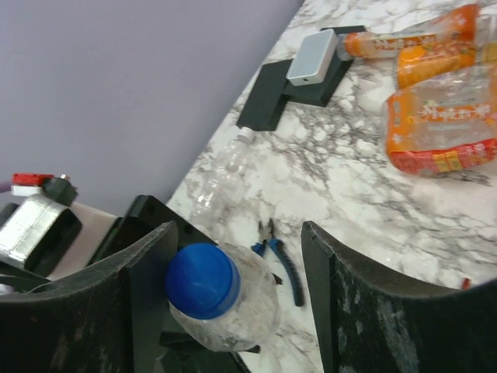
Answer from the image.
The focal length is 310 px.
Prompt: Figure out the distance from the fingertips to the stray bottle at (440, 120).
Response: 328 millimeters

